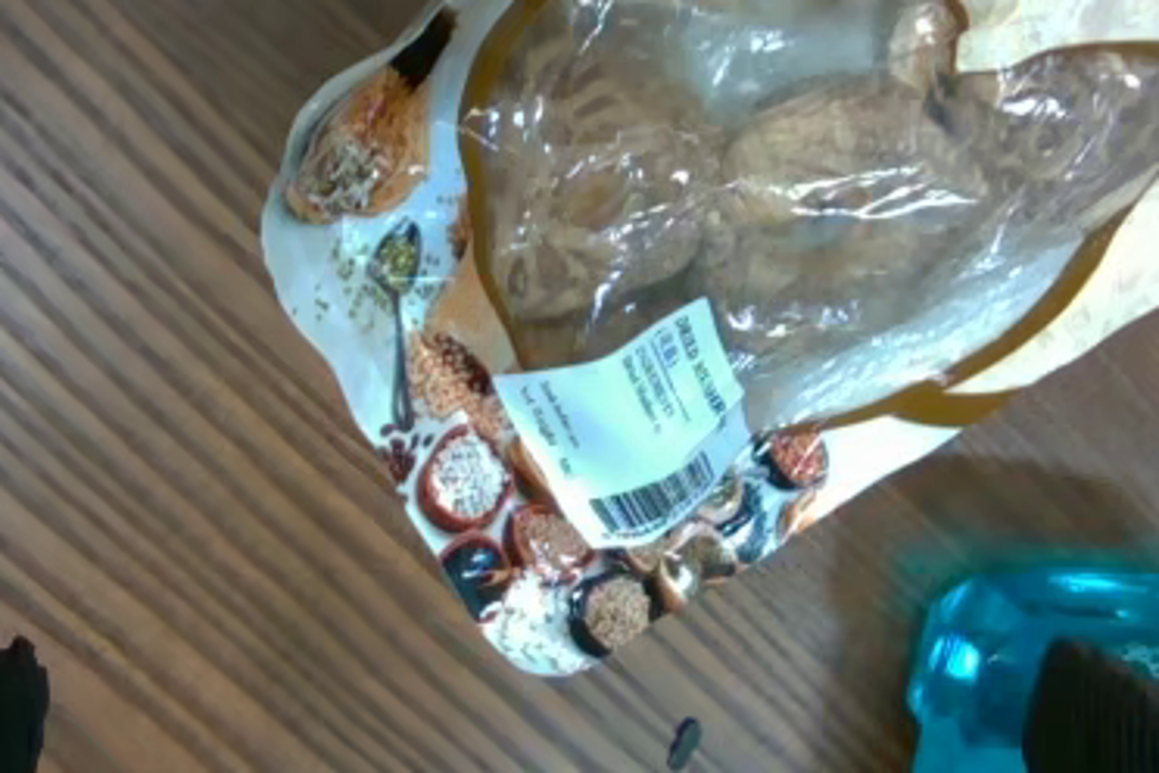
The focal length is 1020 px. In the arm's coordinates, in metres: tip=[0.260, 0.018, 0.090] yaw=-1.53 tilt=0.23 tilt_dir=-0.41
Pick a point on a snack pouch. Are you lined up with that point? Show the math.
Snack pouch: pixel (811, 135)
Where the gripper would land: (474, 415)
Gap right in the image ~ 0.051 m
Gap up in the image ~ 0.049 m
Image right, in the arm's axes = (cos(yaw), sin(yaw)) = (cos(-1.53), sin(-1.53)) = (0.041, -0.999)
Image up, in the arm's axes = (-sin(yaw), cos(yaw)) = (0.999, 0.041)
Move = gap right * image right + gap up * image up = 0.051 * (0.041, -0.999) + 0.049 * (0.999, 0.041) = (0.051, -0.049) m
Target = tip + move = (0.260, 0.018) + (0.051, -0.049) = (0.311, -0.031) m
Distance to move = sqrt(0.051**2 + (-0.049)**2) = 0.071 m
Lined up (within 0.02 m)? 0.071 >= 0.02, so no
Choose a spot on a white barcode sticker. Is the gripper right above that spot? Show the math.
White barcode sticker: pixel (630, 419)
Where the gripper would land: (474, 415)
Gap right in the image ~ 0.026 m
Gap up in the image ~ 0.002 m
Image right, in the arm's axes = (cos(yaw), sin(yaw)) = (cos(-1.53), sin(-1.53)) = (0.041, -0.999)
Image up, in the arm's axes = (-sin(yaw), cos(yaw)) = (0.999, 0.041)
Move = gap right * image right + gap up * image up = 0.026 * (0.041, -0.999) + 0.002 * (0.999, 0.041) = (0.003, -0.026) m
Target = tip + move = (0.260, 0.018) + (0.003, -0.026) = (0.263, -0.008) m
Distance to move = sqrt(0.003**2 + (-0.026)**2) = 0.026 m
Lined up (within 0.02 m)? 0.026 >= 0.02, so no
